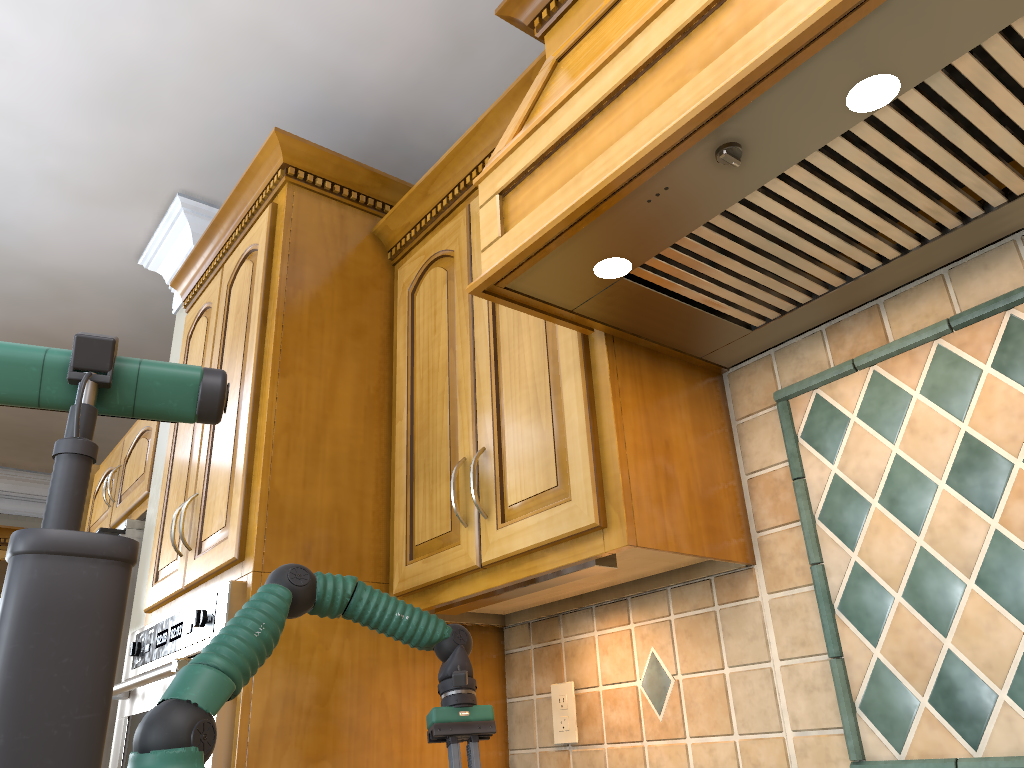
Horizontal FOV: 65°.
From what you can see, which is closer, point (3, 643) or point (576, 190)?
point (3, 643)

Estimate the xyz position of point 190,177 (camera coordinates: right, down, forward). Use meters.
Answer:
(-0.970, -0.623, 2.415)

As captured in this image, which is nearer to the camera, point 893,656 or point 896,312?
point 893,656

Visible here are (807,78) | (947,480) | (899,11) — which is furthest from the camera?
(947,480)

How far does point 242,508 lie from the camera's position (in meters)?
1.635

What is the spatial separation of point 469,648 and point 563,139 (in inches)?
35.57

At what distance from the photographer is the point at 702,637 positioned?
1403 mm

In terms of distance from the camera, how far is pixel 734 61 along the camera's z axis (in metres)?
0.869

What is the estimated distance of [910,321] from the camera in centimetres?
122.7

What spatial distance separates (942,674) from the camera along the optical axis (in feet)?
3.525

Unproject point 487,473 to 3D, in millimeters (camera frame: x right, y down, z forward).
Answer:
(-45, 166, 1482)

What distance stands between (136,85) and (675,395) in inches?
64.79

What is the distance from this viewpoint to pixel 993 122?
3.058ft

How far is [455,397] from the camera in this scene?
1653mm

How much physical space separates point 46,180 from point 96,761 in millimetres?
2061

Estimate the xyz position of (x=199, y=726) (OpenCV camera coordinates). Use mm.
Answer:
(-435, 477, 1114)

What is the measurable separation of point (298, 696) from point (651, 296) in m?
0.996

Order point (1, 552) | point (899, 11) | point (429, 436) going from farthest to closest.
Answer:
point (1, 552)
point (429, 436)
point (899, 11)

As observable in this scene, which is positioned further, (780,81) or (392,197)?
(392,197)

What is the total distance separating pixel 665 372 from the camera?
1399mm

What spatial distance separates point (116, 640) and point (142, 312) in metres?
2.449

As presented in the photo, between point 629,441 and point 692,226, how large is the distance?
0.363 m

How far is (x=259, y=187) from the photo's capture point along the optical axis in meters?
2.041
